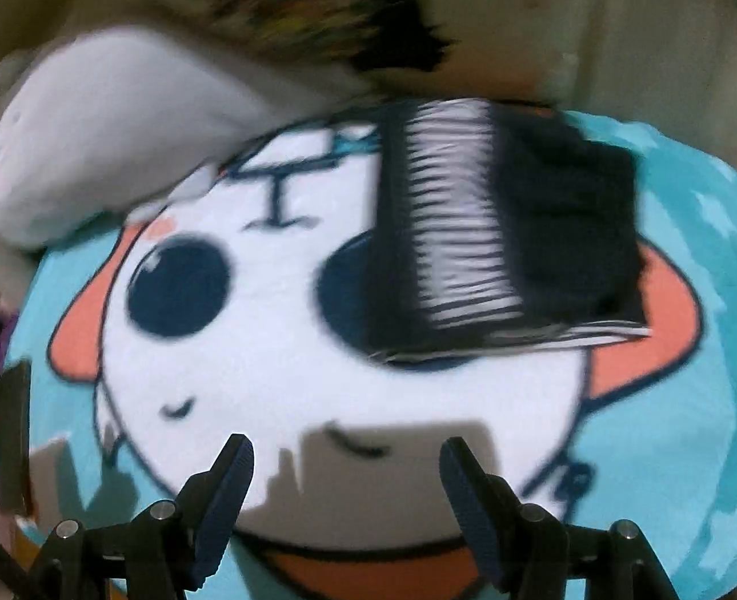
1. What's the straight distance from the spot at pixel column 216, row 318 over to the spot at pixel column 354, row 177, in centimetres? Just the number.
14
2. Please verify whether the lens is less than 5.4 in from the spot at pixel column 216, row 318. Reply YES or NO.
NO
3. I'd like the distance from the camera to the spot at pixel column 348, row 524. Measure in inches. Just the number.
5
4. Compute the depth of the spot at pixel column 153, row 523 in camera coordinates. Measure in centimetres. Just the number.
6
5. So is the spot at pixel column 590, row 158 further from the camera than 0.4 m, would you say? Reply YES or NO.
NO
